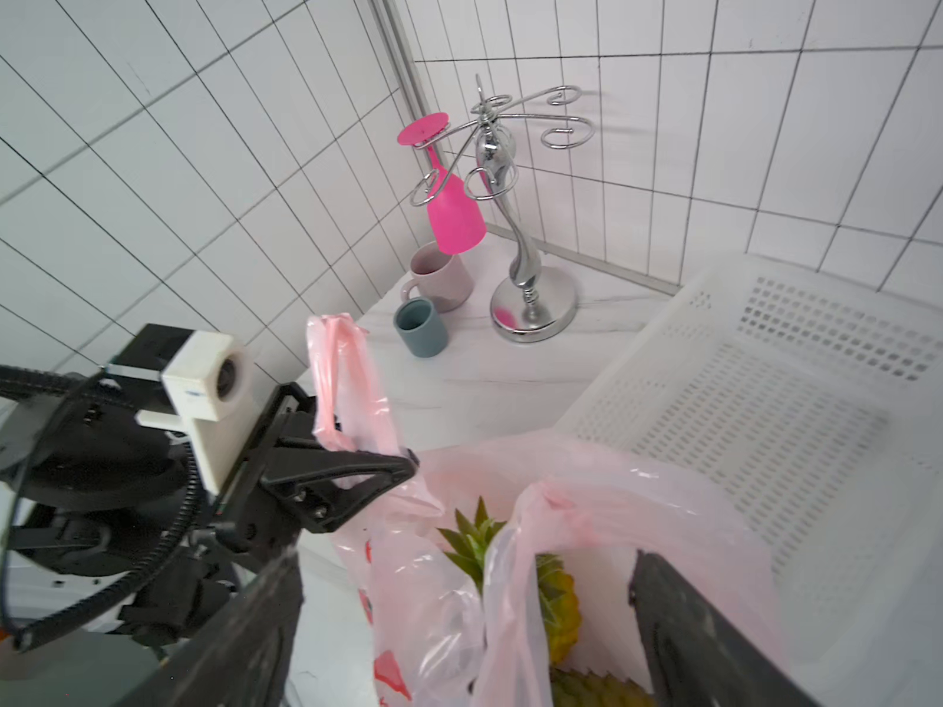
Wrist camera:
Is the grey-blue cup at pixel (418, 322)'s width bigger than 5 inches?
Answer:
No.
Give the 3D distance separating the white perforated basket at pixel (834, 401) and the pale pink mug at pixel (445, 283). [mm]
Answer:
548 millimetres.
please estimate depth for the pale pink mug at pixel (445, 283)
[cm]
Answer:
70.6 centimetres.
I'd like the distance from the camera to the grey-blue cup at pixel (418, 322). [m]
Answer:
0.693 metres.
